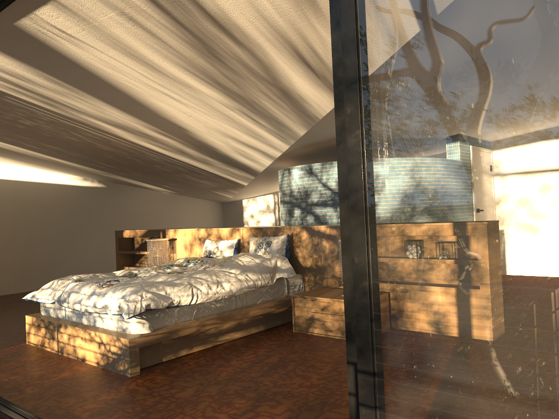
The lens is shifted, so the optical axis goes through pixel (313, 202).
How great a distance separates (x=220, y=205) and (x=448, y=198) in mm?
10693

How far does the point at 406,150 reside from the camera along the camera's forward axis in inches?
47.6

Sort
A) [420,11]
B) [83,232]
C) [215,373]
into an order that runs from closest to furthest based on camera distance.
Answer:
[420,11], [215,373], [83,232]

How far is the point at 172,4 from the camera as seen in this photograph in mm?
2880

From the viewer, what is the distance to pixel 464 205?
3.67ft

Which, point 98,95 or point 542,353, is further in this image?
point 98,95

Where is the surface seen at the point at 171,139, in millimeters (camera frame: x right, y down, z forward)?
(-1763, -774, 5987)

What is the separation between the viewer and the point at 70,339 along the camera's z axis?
4.01m

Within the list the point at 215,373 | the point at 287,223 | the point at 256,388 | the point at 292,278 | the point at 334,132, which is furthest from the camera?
the point at 287,223

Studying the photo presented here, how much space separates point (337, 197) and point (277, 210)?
15.5ft

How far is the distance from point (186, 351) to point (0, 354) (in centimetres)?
173

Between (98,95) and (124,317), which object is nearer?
(124,317)

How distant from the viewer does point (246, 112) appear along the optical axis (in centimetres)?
480

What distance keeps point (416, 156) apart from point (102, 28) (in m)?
2.81

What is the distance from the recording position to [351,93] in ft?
4.27

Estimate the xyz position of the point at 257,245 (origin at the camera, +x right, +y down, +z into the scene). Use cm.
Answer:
(-61, 47, 528)

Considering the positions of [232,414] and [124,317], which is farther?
[124,317]

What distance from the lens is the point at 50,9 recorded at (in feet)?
9.84

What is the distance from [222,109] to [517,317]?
4105mm

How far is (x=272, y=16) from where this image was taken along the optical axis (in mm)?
2955

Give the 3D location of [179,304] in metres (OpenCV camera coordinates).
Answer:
(-1.07, 0.82, 3.87)

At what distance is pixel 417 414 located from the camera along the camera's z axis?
1202 mm

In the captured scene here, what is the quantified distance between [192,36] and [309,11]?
2.89ft
